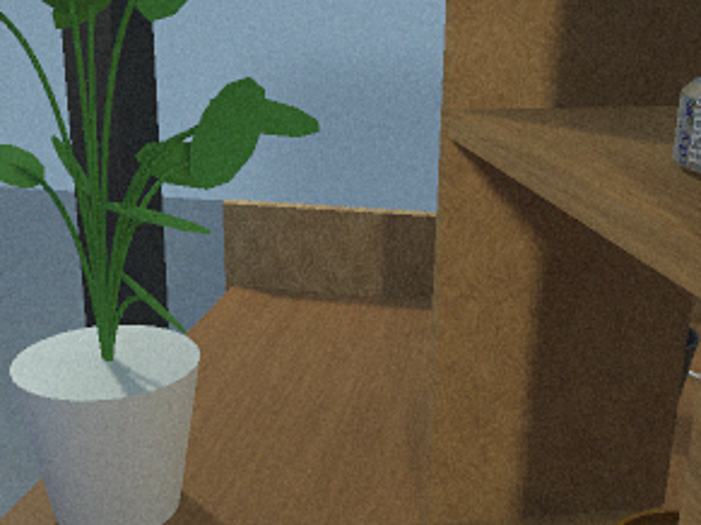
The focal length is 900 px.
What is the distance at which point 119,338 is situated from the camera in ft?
2.121

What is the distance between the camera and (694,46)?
53.2cm

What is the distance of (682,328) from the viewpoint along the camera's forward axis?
0.589m

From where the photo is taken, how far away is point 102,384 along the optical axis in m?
0.574

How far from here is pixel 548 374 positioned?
1.913 feet

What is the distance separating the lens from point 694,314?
3.293 feet
